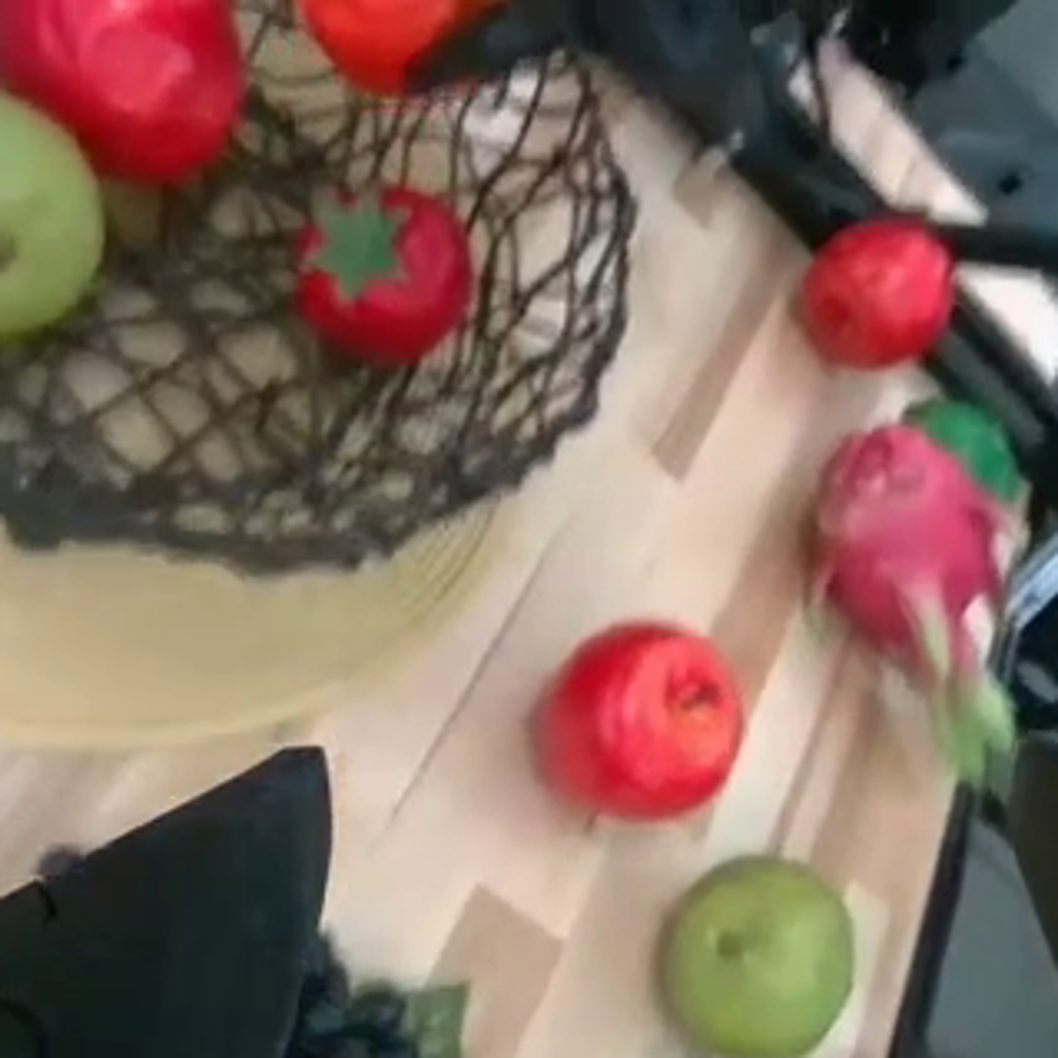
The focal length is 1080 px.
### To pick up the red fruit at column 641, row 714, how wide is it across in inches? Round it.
Around 3in, I'd say.

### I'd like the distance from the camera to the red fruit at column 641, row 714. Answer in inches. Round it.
Estimated at 16in.

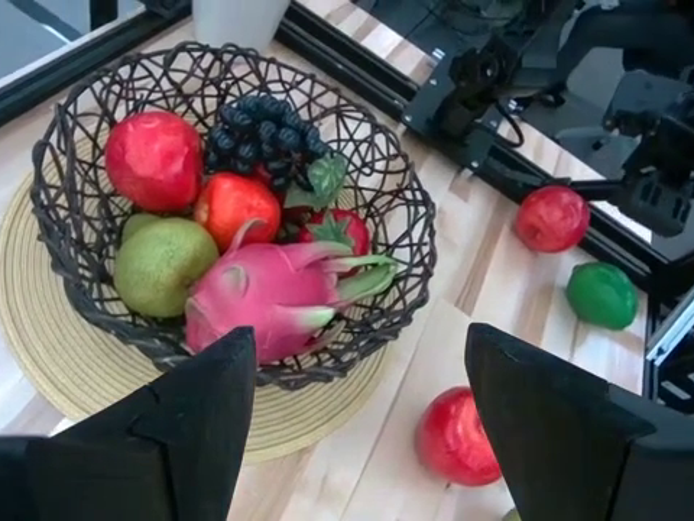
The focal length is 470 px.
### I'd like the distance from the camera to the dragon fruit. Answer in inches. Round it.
Estimated at 13in.

